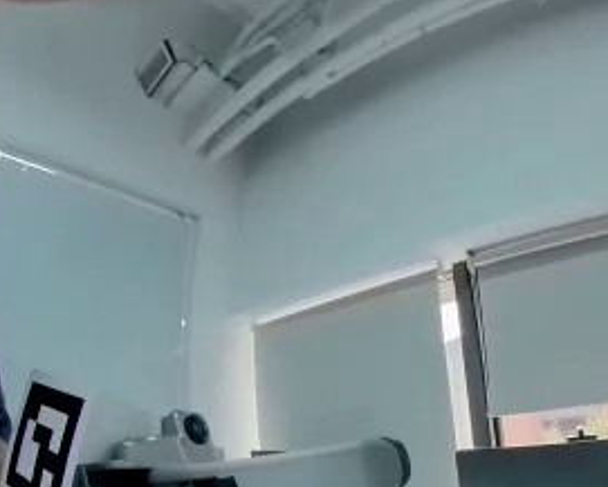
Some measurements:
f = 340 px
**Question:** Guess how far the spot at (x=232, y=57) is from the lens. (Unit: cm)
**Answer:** 208.2 centimetres

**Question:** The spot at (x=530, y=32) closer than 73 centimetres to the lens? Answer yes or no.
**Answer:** no

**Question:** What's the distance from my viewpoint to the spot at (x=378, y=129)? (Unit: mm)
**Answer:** 1758 millimetres

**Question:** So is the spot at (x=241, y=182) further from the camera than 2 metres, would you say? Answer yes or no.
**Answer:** yes

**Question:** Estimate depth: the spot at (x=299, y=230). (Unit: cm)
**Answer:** 190.9 centimetres

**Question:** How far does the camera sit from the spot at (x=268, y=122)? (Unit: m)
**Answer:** 2.676 metres

